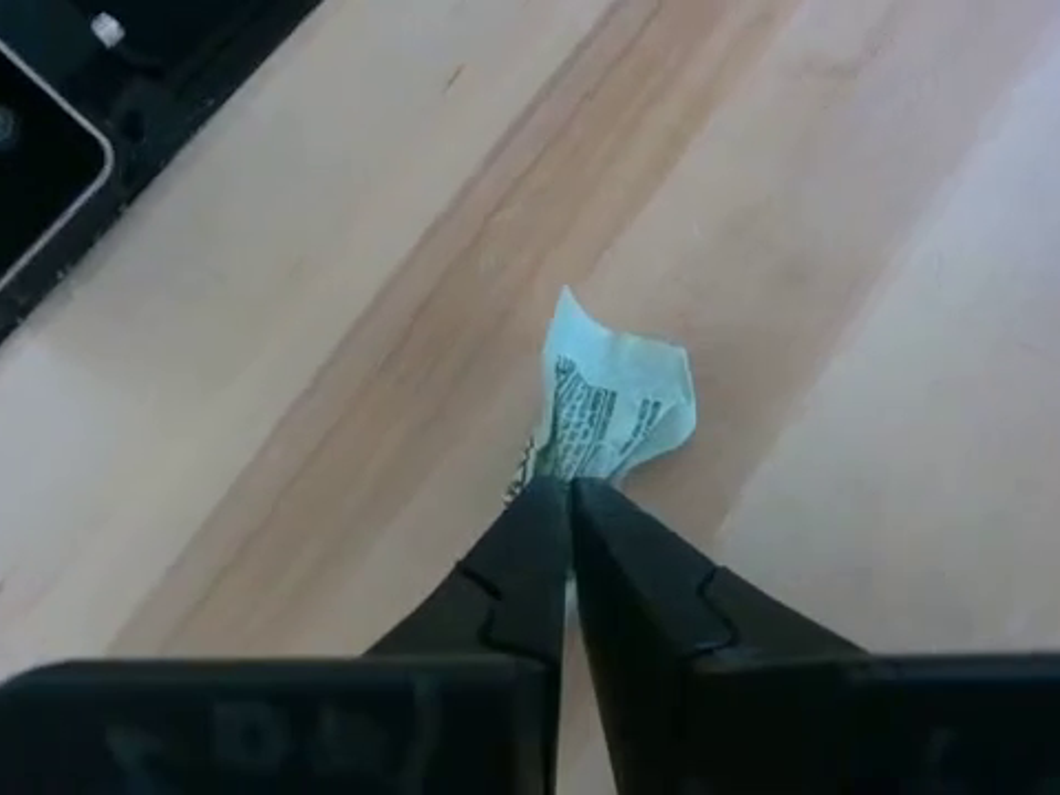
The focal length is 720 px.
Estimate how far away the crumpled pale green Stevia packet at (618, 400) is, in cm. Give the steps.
Actual size ≈ 2.5 cm
Edges: (546, 385), (697, 417)
Size in pixels = √((697 − 546)² + (417 − 385)²) = 154 px
Distance = focal length × actual size / size in pixels = 720 × 2.5 / 154 = 11.7 cm
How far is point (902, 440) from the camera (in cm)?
11.0
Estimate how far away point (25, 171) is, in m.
0.134
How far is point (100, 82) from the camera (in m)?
0.144
